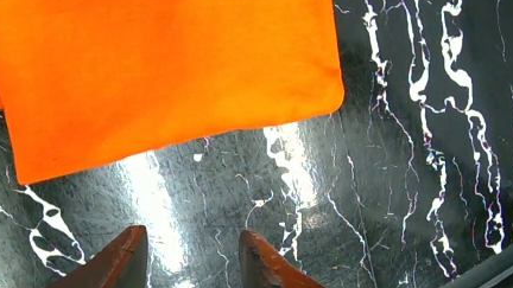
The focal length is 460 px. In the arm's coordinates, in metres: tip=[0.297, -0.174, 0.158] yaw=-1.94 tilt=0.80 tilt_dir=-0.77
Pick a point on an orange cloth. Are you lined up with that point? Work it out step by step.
Orange cloth: at (147, 20)
Going straight down, the gripper lands at: (107, 178)
Offset right in the image ~ 0.017 m
Offset up in the image ~ 0.089 m
Image right, in the arm's axes = (cos(yaw), sin(yaw)) = (cos(-1.94), sin(-1.94)) = (-0.361, -0.933)
Image up, in the arm's axes = (-sin(yaw), cos(yaw)) = (0.933, -0.361)
Move = offset right * image right + offset up * image up = 0.017 * (-0.361, -0.933) + 0.089 * (0.933, -0.361) = (0.077, -0.048) m
New position = tip + move = (0.297, -0.174) + (0.077, -0.048) = (0.374, -0.222) m
Length of the move = sqrt(0.077**2 + (-0.048)**2) = 0.091 m
Lined up (within 0.02 m)? 0.091 >= 0.02, so no
